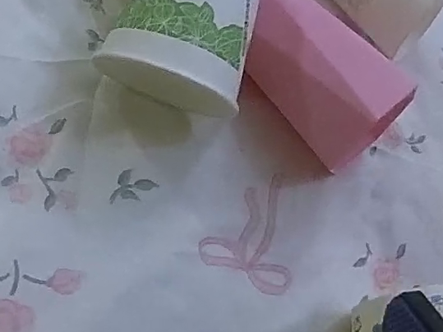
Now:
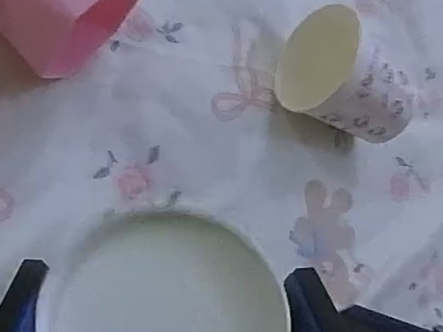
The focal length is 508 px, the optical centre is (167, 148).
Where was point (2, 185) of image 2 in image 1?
[281, 262]
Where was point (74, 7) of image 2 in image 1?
[375, 111]
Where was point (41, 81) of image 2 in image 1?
[323, 174]
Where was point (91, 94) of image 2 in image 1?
[355, 191]
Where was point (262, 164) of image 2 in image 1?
out of view
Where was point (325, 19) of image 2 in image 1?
out of view
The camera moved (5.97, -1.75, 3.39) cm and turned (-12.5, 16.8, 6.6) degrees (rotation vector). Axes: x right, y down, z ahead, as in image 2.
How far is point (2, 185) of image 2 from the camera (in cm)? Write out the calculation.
In image 1: (281, 262)
Lens distortion: too large to triangulate
Depth by eye ≈ 21.8 cm
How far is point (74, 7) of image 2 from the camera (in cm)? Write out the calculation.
In image 1: (375, 111)
Lens distortion: too large to triangulate
Depth by eye ≈ 19.0 cm
